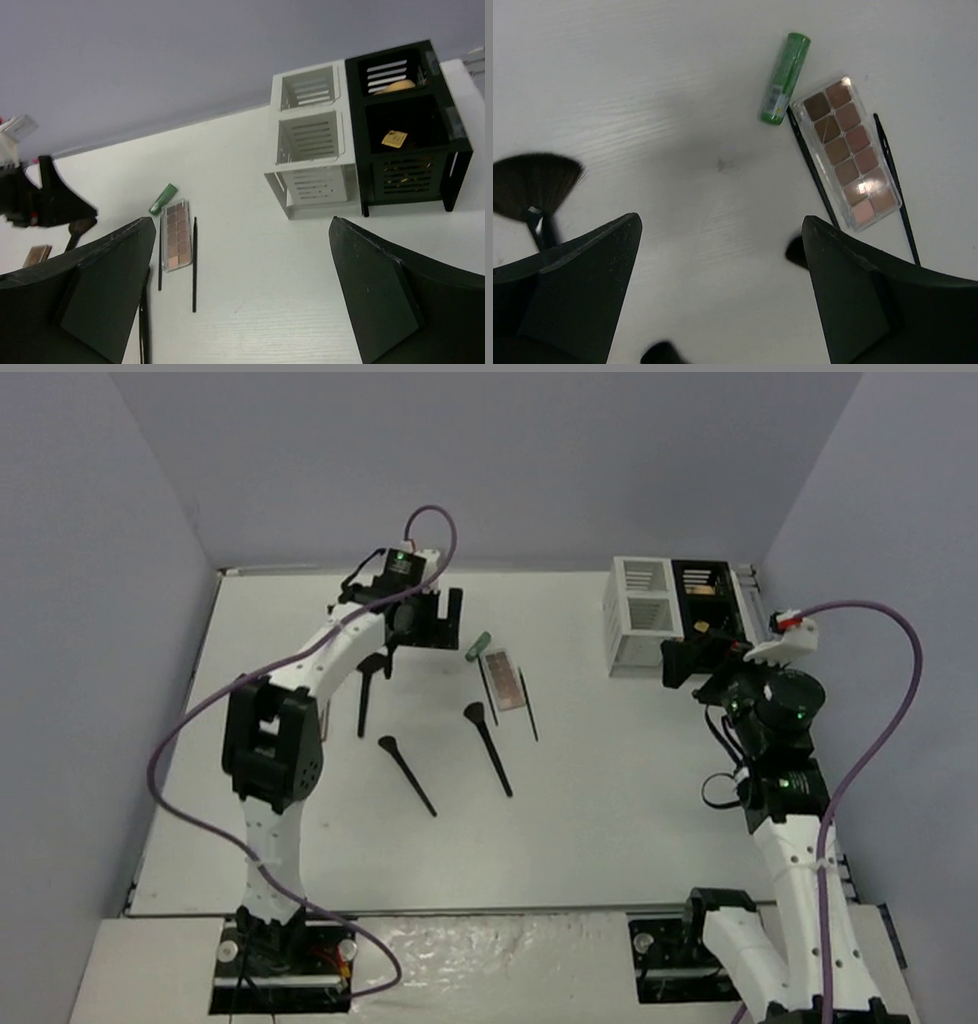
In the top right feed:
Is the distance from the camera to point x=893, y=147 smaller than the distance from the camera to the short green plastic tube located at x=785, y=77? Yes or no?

No

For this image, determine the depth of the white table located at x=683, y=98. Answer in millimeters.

228 mm

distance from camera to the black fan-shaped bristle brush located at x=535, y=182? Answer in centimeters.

22.0 cm

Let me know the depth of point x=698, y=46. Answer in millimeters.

222 mm

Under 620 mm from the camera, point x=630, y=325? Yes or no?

Yes

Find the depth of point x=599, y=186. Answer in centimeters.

23.1 cm

